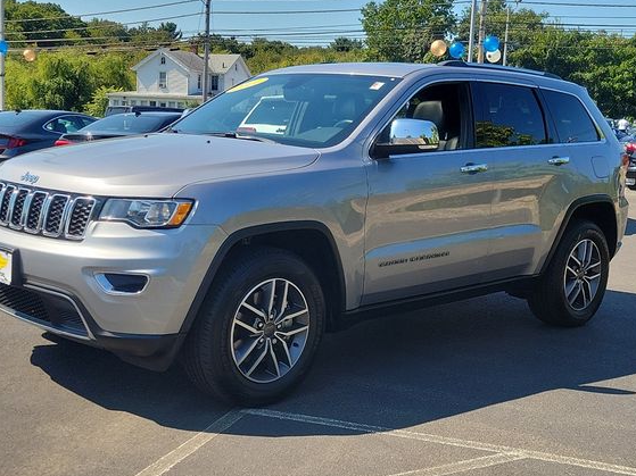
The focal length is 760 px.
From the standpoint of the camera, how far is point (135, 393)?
4337mm

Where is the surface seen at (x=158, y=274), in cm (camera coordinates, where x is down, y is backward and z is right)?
(18, -365, -77)

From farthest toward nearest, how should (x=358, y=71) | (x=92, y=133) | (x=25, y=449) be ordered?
1. (x=92, y=133)
2. (x=358, y=71)
3. (x=25, y=449)

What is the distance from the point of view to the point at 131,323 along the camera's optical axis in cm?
370

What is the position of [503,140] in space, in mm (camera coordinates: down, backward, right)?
(-710, -5513, 1344)

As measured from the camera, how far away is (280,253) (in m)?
4.21

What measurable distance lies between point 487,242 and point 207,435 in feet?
8.05

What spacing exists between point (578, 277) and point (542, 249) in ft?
2.22

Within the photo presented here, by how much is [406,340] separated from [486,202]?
1230 millimetres

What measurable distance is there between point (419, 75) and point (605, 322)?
300cm

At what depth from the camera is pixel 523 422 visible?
424cm

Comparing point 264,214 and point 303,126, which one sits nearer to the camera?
point 264,214

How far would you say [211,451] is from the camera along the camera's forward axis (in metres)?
3.66

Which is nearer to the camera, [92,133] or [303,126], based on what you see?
[303,126]

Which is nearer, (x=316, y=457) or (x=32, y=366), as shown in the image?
(x=316, y=457)

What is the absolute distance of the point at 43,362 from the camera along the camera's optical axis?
4.76 meters

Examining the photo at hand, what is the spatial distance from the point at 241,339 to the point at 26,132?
32.6 ft

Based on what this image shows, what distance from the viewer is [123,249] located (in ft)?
12.0

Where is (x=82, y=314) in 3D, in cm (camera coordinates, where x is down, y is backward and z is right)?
(38, -375, -117)

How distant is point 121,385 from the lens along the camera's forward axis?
4440 millimetres

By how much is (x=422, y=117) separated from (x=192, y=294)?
227 cm

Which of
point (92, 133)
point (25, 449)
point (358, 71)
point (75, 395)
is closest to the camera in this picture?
point (25, 449)

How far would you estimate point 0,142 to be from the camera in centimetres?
1243
